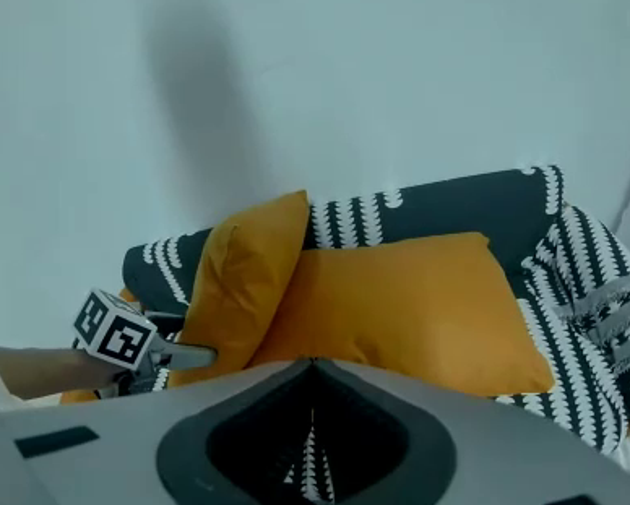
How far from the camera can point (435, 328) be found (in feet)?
1.151

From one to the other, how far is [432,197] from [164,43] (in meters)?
0.771

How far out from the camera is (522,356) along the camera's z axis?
287 millimetres

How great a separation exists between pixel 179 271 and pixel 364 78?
822mm

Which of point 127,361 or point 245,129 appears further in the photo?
point 245,129

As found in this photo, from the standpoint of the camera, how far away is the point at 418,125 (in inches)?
20.16

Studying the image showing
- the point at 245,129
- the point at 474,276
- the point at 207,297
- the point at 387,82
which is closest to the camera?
the point at 207,297

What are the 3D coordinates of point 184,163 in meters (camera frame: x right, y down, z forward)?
(-0.373, -0.252, 0.622)

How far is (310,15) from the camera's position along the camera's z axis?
37.5 cm

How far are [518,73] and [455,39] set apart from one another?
18.1cm

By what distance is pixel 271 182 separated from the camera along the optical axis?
0.645 m

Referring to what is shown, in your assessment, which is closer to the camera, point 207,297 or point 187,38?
point 207,297

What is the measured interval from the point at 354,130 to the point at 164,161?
21.37 inches

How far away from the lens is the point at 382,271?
462 mm

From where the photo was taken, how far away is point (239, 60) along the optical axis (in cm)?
44.5

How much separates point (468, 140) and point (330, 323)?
544 millimetres

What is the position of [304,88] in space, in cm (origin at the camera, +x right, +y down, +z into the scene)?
(-2.3, -36.5, 48.0)

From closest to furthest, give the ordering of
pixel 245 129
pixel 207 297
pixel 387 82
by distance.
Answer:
pixel 207 297, pixel 387 82, pixel 245 129

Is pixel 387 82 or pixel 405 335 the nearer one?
pixel 405 335

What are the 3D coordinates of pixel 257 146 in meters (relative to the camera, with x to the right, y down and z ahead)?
(-0.147, -0.267, 0.580)

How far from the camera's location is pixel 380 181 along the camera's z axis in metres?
0.614

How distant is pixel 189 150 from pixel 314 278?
1.599 ft

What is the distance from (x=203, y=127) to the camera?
553 millimetres
